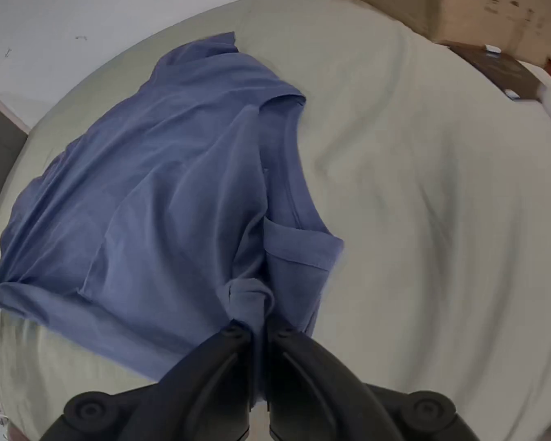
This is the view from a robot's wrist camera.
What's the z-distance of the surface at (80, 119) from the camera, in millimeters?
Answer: 393
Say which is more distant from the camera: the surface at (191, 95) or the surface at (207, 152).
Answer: surface at (191, 95)
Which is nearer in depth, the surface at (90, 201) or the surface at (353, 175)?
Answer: surface at (353, 175)
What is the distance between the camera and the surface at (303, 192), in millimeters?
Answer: 191
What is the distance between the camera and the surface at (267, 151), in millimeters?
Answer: 214
